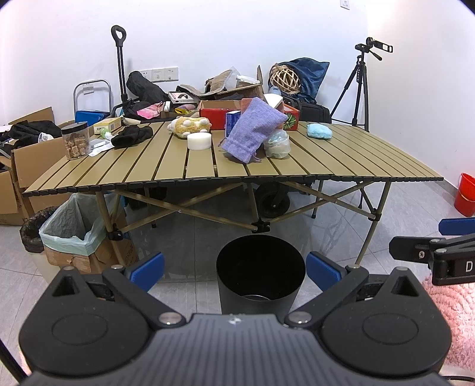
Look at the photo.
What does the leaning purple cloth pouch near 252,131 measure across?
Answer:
7.3 cm.
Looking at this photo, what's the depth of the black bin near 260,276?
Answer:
65.2 cm.
